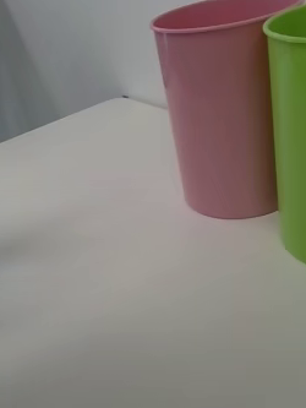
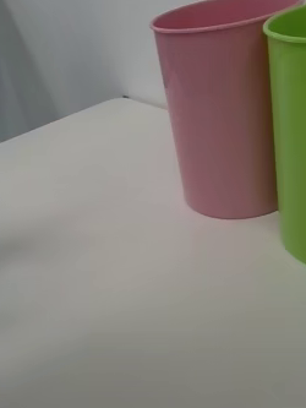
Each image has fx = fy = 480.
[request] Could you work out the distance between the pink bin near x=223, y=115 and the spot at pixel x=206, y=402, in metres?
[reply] 0.296
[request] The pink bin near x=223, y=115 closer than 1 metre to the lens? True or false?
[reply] true
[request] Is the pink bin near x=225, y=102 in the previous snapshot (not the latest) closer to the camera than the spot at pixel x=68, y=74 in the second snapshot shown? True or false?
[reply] true
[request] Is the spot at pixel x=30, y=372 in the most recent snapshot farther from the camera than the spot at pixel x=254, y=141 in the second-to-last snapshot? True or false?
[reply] false
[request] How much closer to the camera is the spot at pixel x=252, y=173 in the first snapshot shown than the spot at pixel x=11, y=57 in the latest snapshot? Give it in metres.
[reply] 1.039
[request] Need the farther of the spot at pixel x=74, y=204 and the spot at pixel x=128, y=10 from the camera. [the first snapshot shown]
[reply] spot at pixel x=128, y=10
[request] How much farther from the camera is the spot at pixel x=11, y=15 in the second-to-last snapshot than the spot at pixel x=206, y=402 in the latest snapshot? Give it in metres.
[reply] 1.080
